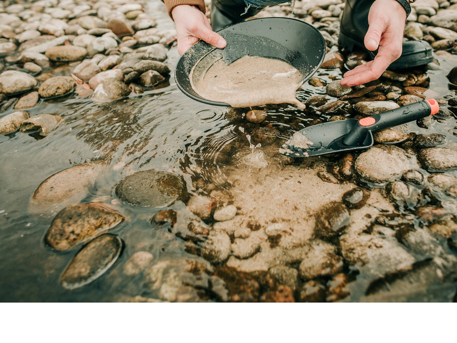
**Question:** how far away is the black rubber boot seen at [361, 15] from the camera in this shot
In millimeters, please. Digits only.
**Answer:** 827

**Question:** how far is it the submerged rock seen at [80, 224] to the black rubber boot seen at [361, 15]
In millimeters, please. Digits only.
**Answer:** 682

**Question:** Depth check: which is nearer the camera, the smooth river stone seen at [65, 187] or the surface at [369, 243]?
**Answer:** surface at [369, 243]

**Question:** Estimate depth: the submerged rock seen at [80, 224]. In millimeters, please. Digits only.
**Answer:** 520

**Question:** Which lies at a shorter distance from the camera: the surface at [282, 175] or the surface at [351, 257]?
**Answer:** surface at [351, 257]

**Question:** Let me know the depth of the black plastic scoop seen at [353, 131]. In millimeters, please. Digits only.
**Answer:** 623

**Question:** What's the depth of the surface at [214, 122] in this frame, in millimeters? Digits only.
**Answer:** 725

